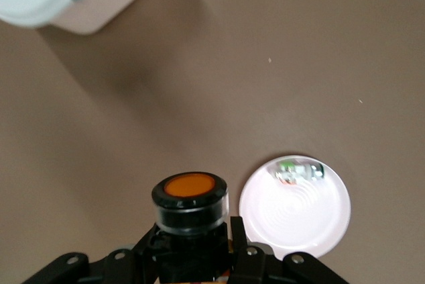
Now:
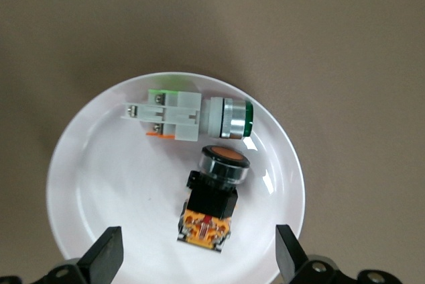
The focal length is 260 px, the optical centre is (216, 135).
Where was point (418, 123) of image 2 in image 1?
[395, 160]
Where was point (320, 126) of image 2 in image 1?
[350, 168]
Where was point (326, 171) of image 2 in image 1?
[356, 187]
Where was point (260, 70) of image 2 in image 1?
[321, 148]
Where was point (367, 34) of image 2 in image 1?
[365, 126]
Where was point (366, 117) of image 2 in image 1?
[371, 161]
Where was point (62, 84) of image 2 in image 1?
[236, 165]
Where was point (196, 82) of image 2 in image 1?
[298, 159]
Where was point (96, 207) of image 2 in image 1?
[255, 216]
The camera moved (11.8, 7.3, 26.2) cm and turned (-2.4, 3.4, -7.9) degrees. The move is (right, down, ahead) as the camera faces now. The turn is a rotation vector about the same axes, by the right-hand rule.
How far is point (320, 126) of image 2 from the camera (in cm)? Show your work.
Match in image 1: (350, 168)
Lens distortion: small
Without the rotation = (350, 168) rotated by (2.4, -3.4, 7.9) degrees = (326, 173)
Disparity in y = 173 - 126 = 47 px
Pixels from centre = 173 - 135 = 38 px
Depth = (focal length · move down - pixels from centre · move ahead) / disparity = (260 · 7.3 - 38 · 26.2) / 47 = (1898 - 995.6) / 47 = 902.4 / 47 = 19.2 cm
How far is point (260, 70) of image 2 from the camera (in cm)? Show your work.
Match in image 1: (321, 148)
Lens distortion: small
Without the rotation = (321, 148) rotated by (2.4, -3.4, 7.9) degrees = (301, 150)
Disparity in y = 150 - 70 = 80 px
Pixels from centre = 150 - 135 = 15 px
Depth = (focal length · move down - pixels from centre · move ahead) / disparity = (260 · 7.3 - 15 · 26.2) / 80 = (1898 - 393) / 80 = 1505 / 80 = 18.8 cm
